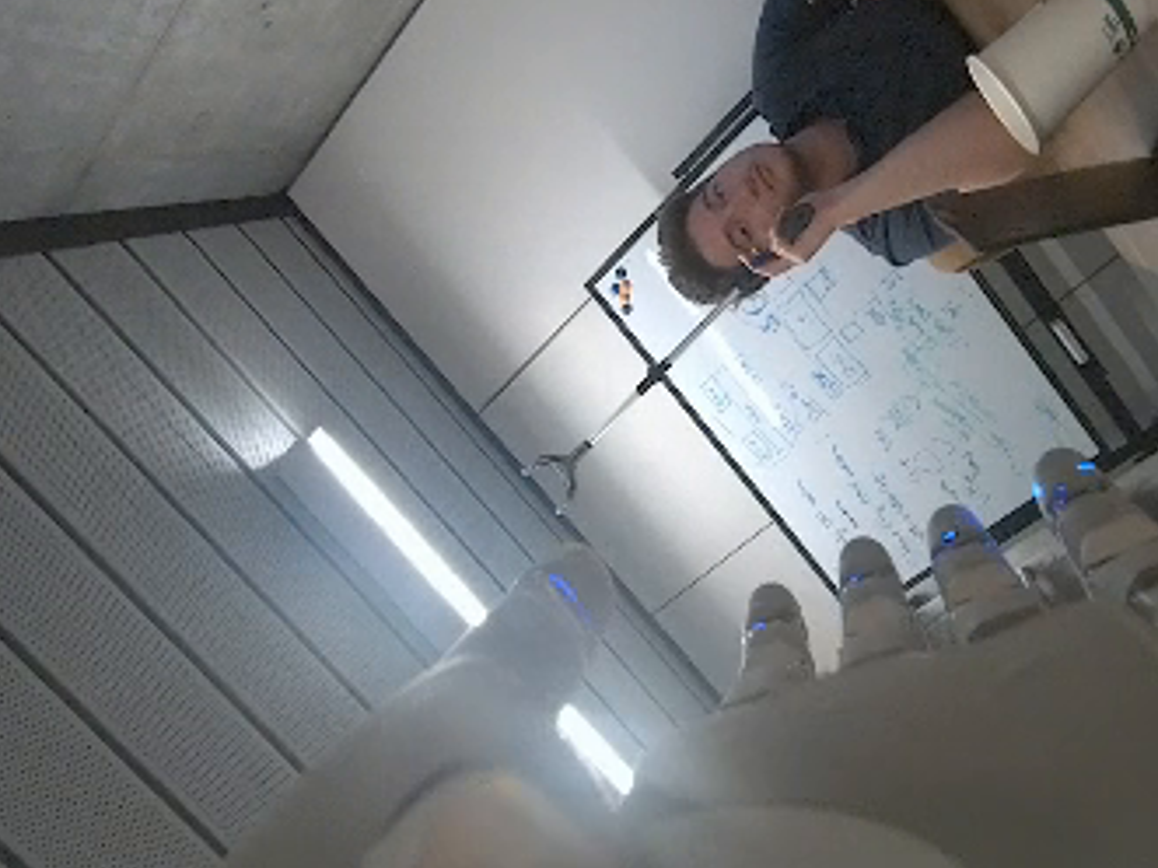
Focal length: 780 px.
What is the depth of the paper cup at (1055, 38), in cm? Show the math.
Physical size ≈ 6.6 cm
Edges: (1034, 11), (1093, 85)
Apparent size = √((1093 - 1034)² + (85 - 11)²) = 95 px
Depth = focal length · physical size / apparent size = 780 · 6.6 / 95 = 54.2 cm
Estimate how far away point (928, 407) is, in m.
2.080
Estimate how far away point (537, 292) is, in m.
2.500
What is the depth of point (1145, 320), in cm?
202.8
